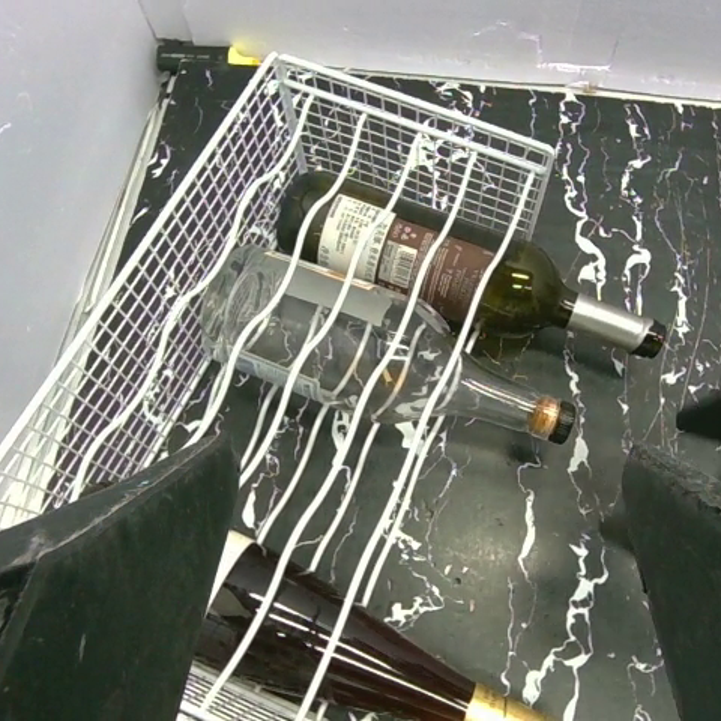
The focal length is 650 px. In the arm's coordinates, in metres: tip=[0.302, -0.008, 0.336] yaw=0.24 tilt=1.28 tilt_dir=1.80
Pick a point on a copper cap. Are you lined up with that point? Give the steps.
Copper cap: at (553, 419)
Where the gripper would land if lowered vertically: (410, 577)
Gap right in the picture ~ 0.091 m
Gap up in the picture ~ 0.094 m
Picture right, in the arm's axes = (cos(yaw), sin(yaw)) = (cos(0.24), sin(0.24)) = (0.971, 0.238)
Picture up, in the arm's axes = (-sin(yaw), cos(yaw)) = (-0.238, 0.971)
Move = gap right * picture right + gap up * picture up = 0.091 * (0.971, 0.238) + 0.094 * (-0.238, 0.971) = (0.066, 0.113) m
Goal = tip + move = (0.302, -0.008) + (0.066, 0.113) = (0.368, 0.105) m
Distance to move = sqrt(0.066**2 + 0.113**2) = 0.131 m
Lined up (within 0.02 m)? 0.131 >= 0.02, so no
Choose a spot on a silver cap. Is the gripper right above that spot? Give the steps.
Silver cap: at (612, 323)
Where the gripper would land if lowered vertically: (410, 577)
Gap right in the picture ~ 0.139 m
Gap up in the picture ~ 0.169 m
Picture right, in the arm's axes = (cos(yaw), sin(yaw)) = (cos(0.24), sin(0.24)) = (0.971, 0.238)
Picture up, in the arm's axes = (-sin(yaw), cos(yaw)) = (-0.238, 0.971)
Move = gap right * picture right + gap up * picture up = 0.139 * (0.971, 0.238) + 0.169 * (-0.238, 0.971) = (0.095, 0.197) m
Goal = tip + move = (0.302, -0.008) + (0.095, 0.197) = (0.397, 0.189) m
Distance to move = sqrt(0.095**2 + 0.197**2) = 0.219 m
Lined up (within 0.02 m)? 0.219 >= 0.02, so no
